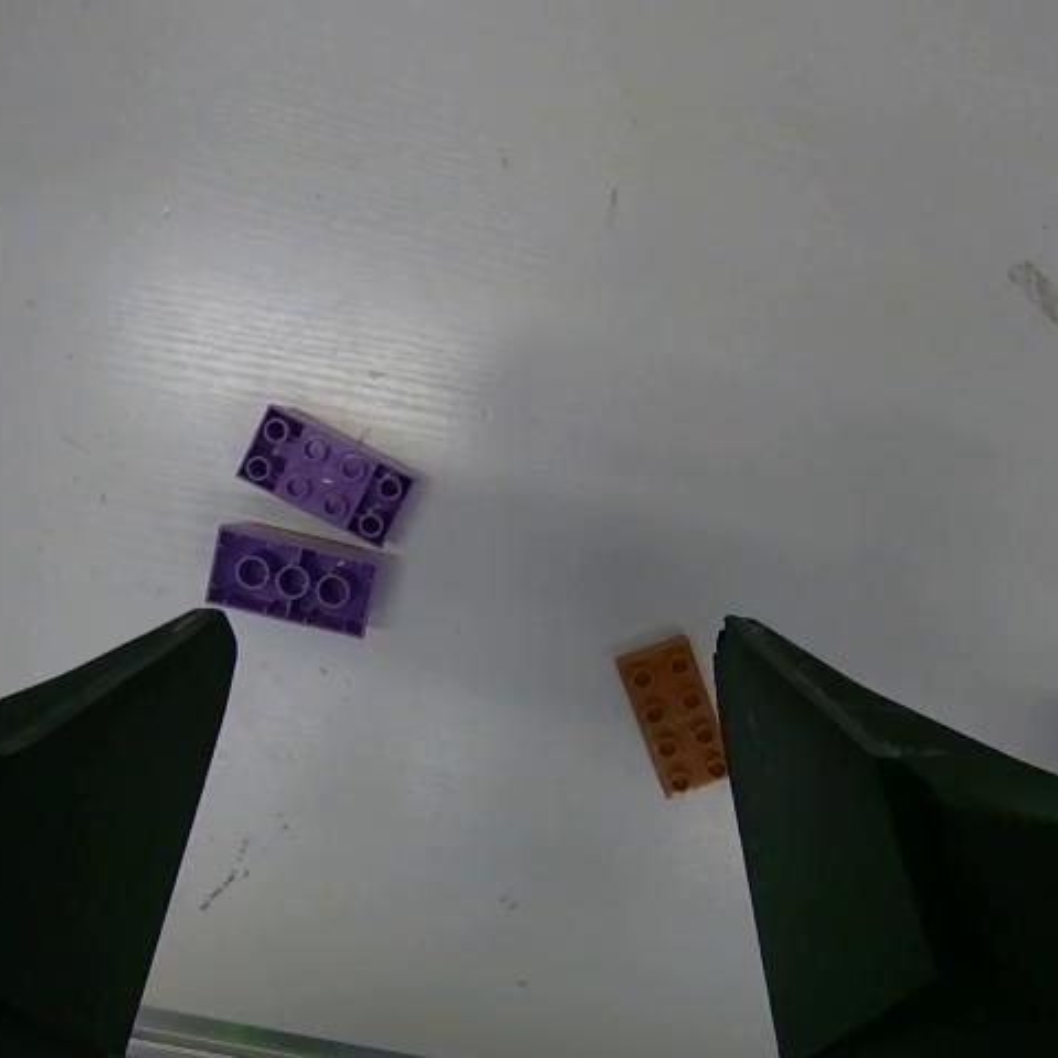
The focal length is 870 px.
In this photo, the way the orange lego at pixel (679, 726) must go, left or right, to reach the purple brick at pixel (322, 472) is left.
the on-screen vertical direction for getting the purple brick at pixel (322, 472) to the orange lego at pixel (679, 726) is down
